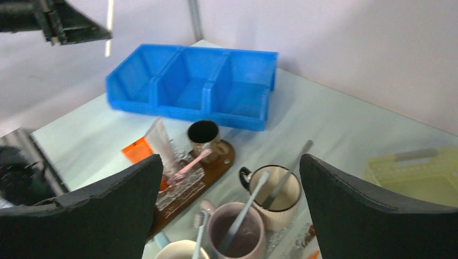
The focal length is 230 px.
* **the pink toothbrush seen at x=192, y=162 or the pink mug seen at x=240, y=233 nearest fingertips:** the pink toothbrush
* **fingertips to the grey toothbrush seen at x=281, y=184 along approach axis:** 11 centimetres
* **the grey toothbrush seen at x=281, y=184 lateral side:** right
* **lateral move to align with the white toothpaste tube seen at x=162, y=142:** 12 centimetres left
